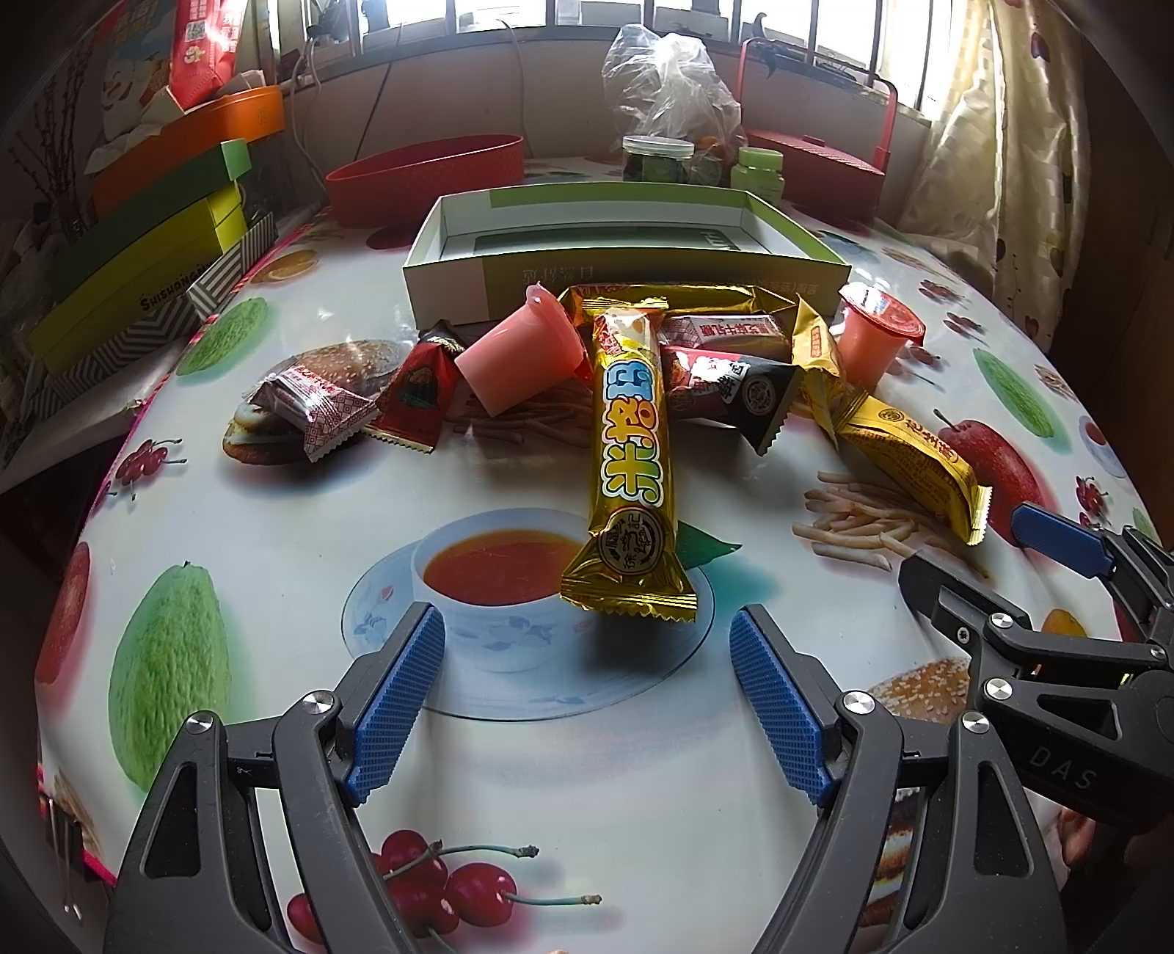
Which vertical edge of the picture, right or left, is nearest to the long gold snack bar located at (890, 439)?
Right.
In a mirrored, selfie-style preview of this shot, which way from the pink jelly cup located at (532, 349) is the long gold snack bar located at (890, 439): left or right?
Left.
